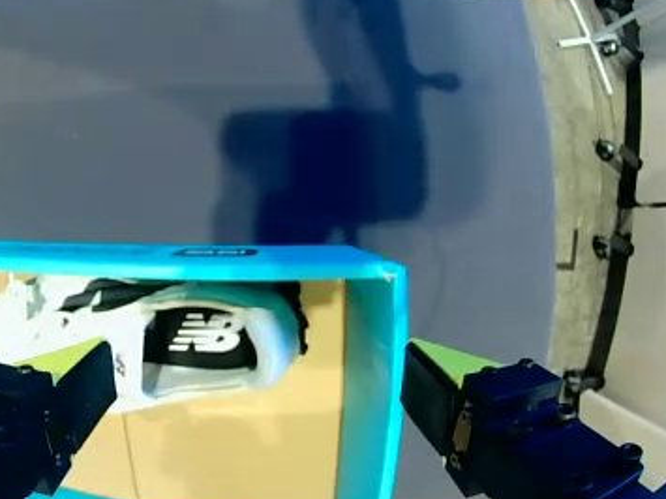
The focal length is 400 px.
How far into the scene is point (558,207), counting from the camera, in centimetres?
approximately 126.4 cm
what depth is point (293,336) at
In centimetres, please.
approximately 25.6 cm
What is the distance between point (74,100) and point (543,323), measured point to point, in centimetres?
approximately 53.9 cm
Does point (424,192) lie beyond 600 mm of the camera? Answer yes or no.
no
